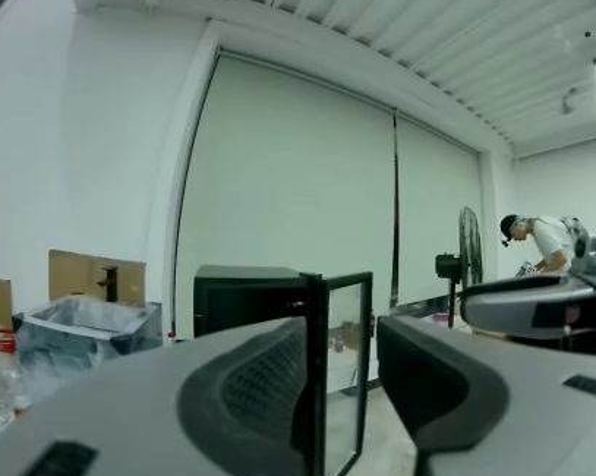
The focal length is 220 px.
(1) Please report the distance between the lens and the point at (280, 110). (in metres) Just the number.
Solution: 1.50
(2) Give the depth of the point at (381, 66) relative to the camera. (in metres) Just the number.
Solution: 1.53
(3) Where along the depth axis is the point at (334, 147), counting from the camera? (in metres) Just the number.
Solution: 1.65
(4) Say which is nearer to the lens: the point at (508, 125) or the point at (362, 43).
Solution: point at (362, 43)
